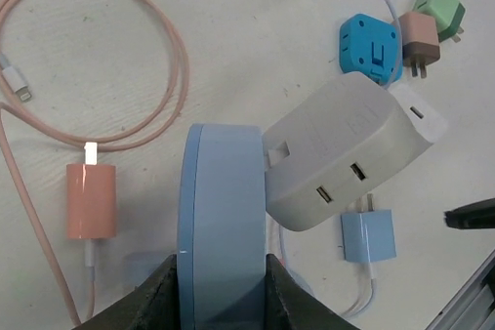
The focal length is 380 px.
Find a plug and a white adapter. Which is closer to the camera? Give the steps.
Plug: at (368, 40), depth ≈ 34.7 cm
White adapter: at (350, 137), depth ≈ 11.7 cm
Depths: 11.7 < 34.7
Answer: white adapter
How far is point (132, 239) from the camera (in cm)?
25.8
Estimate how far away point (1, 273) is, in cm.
22.3
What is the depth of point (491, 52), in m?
0.458
